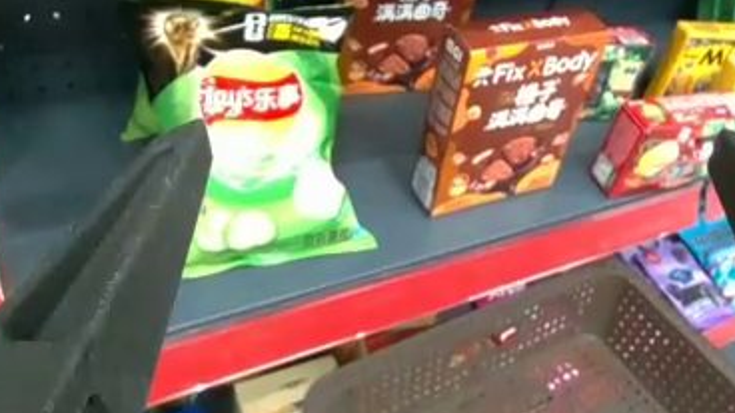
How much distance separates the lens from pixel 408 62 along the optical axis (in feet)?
2.275

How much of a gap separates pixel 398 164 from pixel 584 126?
0.759 ft

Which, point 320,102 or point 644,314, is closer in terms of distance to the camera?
point 320,102

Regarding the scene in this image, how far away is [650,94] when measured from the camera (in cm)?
72.8

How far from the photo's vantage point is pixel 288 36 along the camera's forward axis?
1.665 ft

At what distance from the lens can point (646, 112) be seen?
1.892 feet

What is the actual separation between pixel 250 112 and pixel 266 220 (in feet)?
0.265

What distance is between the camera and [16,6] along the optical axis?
56.3 cm

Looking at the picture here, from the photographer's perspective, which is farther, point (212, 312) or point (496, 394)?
point (496, 394)

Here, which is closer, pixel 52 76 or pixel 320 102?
pixel 320 102

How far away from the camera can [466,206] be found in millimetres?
592

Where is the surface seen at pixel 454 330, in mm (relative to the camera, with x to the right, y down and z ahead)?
(78, 109, 587)

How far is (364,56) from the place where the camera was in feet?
2.194

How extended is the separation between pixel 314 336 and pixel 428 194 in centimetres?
15.3

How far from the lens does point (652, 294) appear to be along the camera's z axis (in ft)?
2.079

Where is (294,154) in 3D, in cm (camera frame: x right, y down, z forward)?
(-5.4, -3.9, 49.4)

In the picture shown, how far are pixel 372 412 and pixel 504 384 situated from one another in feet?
0.478

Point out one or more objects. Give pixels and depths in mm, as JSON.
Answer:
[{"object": "cart", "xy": [582, 406], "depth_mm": 634}]
